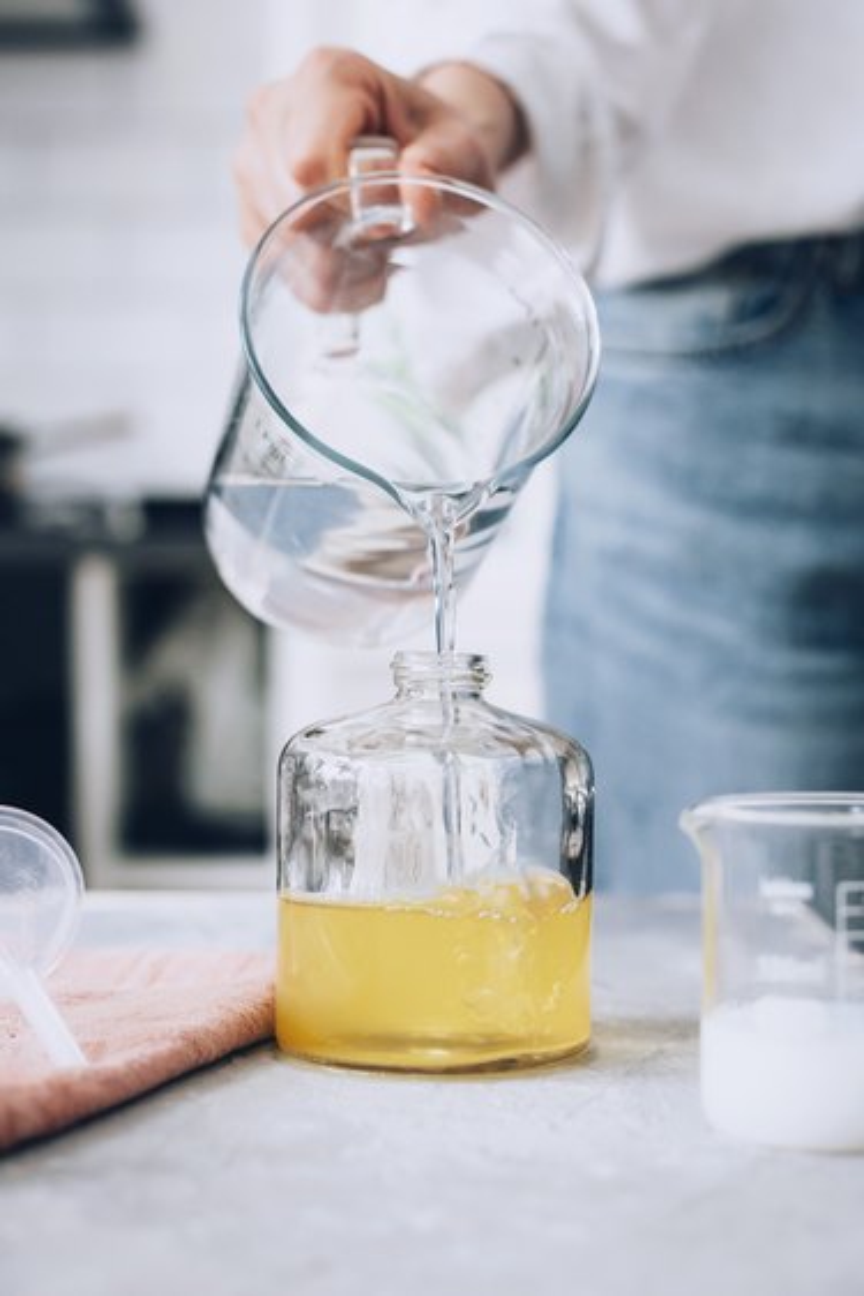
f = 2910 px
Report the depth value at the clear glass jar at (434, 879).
77.4 centimeters

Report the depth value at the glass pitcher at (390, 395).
88.6 centimeters

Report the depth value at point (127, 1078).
71.4 centimeters

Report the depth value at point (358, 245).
85.7 centimeters

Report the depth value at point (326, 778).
78.7 centimeters

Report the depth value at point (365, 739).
78.8 centimeters

